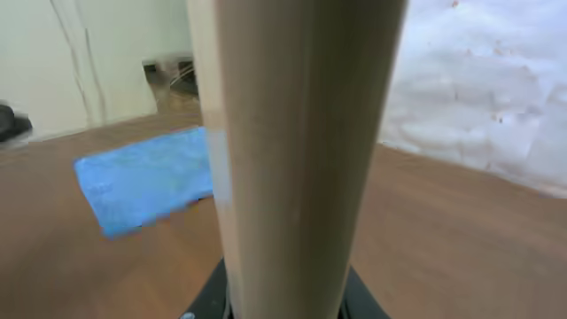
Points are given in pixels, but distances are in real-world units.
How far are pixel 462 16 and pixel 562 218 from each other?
11.83 inches

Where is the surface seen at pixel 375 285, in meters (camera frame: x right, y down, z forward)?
(0.089, 0.118, 0.275)

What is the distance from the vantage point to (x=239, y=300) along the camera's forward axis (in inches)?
2.42

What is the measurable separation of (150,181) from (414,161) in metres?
0.445

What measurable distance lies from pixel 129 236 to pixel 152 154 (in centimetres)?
24.8

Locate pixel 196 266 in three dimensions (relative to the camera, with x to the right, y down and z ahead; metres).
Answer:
(-0.091, 0.111, 0.307)

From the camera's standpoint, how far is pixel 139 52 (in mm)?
1164

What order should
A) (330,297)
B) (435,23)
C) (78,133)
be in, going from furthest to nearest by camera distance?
(78,133), (435,23), (330,297)

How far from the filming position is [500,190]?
41.0 centimetres

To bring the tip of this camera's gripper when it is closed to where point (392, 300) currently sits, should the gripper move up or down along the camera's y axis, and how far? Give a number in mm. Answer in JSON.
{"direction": "down", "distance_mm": 95}

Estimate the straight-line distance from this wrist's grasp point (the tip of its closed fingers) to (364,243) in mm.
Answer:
254

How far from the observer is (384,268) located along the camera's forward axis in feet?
0.958

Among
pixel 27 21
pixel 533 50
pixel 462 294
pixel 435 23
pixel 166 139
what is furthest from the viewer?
pixel 27 21

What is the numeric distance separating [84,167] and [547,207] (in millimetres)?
721

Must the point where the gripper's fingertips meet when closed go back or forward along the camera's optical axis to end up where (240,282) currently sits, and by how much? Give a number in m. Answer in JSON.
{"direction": "back", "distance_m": 0.041}

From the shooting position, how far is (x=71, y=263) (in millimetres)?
318

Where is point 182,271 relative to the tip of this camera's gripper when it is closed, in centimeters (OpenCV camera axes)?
(-10.3, 8.4, 20.2)

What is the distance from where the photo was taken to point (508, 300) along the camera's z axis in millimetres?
253

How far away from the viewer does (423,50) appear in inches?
18.59

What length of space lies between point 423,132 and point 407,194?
0.155 meters

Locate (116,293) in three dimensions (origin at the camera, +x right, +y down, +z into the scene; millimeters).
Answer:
(-160, 128, 279)

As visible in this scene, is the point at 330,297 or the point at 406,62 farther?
the point at 406,62

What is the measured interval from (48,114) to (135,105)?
0.973ft

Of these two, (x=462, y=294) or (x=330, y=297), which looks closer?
(x=330, y=297)

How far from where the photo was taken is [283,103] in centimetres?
4.0

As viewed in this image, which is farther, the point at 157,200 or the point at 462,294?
the point at 157,200

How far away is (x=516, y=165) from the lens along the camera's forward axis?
42.0cm
